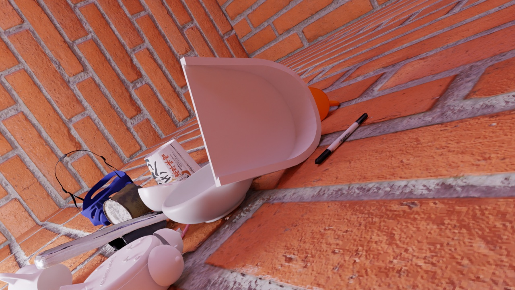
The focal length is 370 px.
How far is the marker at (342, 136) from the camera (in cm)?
61.2
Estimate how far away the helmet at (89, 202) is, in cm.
98.3
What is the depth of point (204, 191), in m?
0.598
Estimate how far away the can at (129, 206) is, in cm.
87.8
